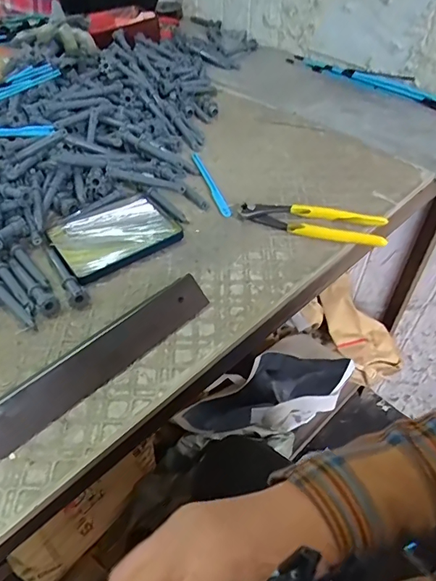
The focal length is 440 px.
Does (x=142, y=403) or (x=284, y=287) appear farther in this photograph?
(x=284, y=287)

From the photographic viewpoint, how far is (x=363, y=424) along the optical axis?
1163 mm

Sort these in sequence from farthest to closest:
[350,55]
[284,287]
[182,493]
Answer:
[182,493], [350,55], [284,287]

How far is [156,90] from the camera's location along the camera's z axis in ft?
2.207

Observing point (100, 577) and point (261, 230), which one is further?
point (100, 577)

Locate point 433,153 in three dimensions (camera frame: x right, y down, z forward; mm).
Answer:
(295, -187, 605)

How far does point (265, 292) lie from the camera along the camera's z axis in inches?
17.40

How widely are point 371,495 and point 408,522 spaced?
0.078 feet

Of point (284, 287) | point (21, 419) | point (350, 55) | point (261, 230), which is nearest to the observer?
point (21, 419)

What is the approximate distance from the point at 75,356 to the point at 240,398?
2.649 feet

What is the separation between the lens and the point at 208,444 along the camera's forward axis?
1017mm

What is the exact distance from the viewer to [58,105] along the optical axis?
58.4cm

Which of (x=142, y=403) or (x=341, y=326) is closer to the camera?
(x=142, y=403)

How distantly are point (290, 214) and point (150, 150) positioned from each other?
0.675ft

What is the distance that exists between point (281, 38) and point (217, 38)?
130mm

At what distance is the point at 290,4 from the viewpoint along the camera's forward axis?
803 millimetres

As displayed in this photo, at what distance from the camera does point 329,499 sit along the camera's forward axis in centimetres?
23.9

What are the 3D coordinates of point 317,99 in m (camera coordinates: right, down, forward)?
(0.167, -0.320, 0.742)

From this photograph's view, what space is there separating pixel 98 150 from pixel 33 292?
9.33 inches

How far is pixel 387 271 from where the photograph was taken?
3.100ft

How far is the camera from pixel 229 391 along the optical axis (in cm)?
84.6

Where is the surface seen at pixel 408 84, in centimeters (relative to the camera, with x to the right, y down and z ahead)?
(31.2, -33.8, 72.7)

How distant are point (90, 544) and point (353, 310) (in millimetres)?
724
